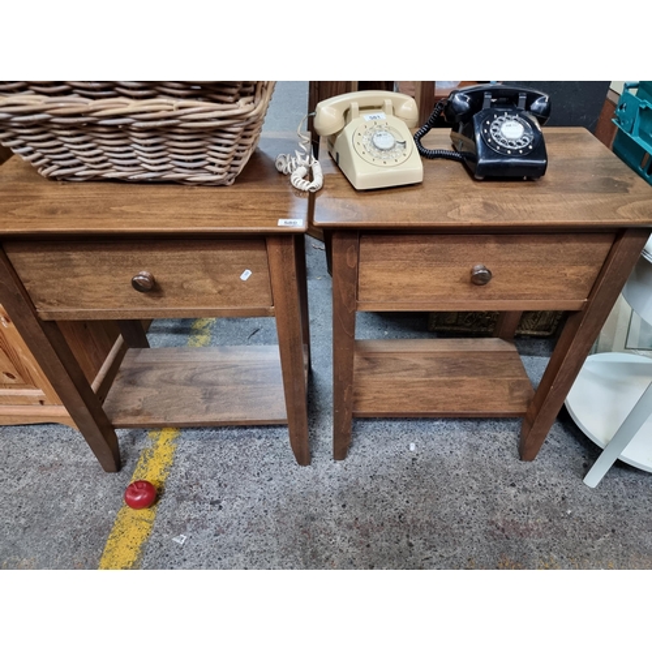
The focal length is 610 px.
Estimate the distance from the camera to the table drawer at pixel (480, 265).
approximately 1.24m
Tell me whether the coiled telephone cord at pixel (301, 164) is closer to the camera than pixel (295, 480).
yes
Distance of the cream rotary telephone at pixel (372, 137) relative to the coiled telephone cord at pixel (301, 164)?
approximately 0.15m
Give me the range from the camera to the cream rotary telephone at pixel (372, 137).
approximately 1.24m
